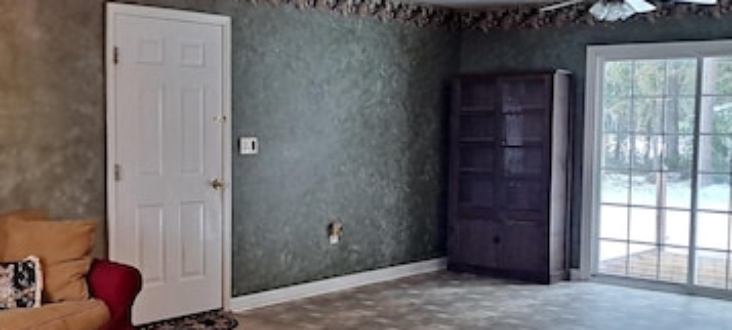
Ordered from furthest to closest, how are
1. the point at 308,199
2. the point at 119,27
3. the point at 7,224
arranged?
the point at 308,199 > the point at 119,27 > the point at 7,224

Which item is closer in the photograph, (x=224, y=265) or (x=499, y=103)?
(x=224, y=265)

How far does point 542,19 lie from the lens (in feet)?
26.0

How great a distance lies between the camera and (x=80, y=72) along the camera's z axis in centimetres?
539

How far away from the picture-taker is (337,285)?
720cm

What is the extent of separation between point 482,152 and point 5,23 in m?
4.42

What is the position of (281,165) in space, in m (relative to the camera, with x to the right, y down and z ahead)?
(-0.62, 0.00, 6.73)

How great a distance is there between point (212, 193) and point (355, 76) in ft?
5.87

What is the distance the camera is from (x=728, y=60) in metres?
7.09

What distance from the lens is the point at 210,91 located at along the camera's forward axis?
6.13 meters

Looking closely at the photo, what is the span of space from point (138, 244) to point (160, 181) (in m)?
0.44

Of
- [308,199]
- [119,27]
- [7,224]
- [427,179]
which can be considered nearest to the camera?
[7,224]

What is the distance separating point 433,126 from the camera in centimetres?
829

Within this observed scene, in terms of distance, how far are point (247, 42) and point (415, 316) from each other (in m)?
2.24

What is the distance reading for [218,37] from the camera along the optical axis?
6166mm

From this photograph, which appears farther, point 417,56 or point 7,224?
point 417,56

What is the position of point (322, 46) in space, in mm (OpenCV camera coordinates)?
(-335, -919, 7047)

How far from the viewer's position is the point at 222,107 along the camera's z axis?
6223 millimetres

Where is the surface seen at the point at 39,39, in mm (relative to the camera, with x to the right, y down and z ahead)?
(-1870, -717, 5162)

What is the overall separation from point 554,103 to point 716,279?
6.14 feet

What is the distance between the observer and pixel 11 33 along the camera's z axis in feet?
16.5

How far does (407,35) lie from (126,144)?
3.11m

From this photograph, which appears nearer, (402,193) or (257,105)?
(257,105)
